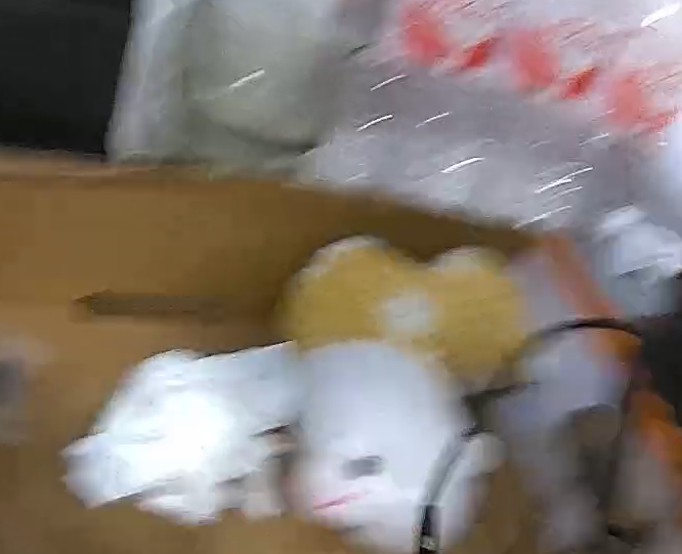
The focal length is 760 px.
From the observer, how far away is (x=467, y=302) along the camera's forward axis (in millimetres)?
293

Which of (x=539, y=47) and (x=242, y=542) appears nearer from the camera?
(x=242, y=542)

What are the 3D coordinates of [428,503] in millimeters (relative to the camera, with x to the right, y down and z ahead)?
(28, 66, 220)

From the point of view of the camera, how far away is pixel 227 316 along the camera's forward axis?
1.047ft

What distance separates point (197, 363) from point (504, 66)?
8.40 inches

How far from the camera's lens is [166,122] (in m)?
0.362

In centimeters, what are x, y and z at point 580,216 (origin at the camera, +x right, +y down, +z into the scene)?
(15.4, -4.2, 47.6)

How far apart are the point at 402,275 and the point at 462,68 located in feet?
0.409

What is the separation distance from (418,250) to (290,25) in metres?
0.137

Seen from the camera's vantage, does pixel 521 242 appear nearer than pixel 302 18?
Yes

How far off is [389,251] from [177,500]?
0.129 meters

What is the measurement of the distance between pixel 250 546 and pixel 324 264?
107 millimetres

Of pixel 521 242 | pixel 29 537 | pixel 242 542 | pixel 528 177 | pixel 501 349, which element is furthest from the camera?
pixel 528 177

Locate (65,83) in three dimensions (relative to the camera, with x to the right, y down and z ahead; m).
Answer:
(-0.094, -0.071, 0.253)

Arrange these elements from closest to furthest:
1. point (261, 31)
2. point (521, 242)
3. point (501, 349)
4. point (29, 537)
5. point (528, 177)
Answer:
point (29, 537), point (501, 349), point (521, 242), point (261, 31), point (528, 177)

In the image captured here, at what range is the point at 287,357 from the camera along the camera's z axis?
278 mm

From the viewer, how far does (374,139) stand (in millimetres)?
398

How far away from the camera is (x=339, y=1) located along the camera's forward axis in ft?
1.235

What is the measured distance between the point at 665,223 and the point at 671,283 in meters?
0.075

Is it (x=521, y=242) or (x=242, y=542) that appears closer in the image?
(x=242, y=542)

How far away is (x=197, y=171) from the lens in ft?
0.894

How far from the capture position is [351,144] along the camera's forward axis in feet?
1.325

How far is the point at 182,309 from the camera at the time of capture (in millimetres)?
311
